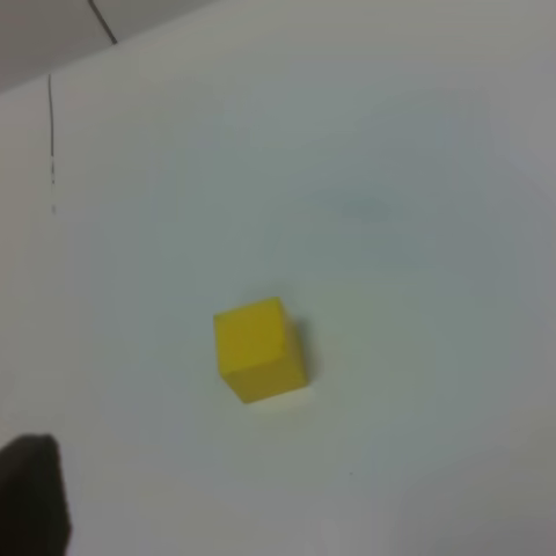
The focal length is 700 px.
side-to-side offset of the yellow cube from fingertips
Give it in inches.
0.7 inches left.
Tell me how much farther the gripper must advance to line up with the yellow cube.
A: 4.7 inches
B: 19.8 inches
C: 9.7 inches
C
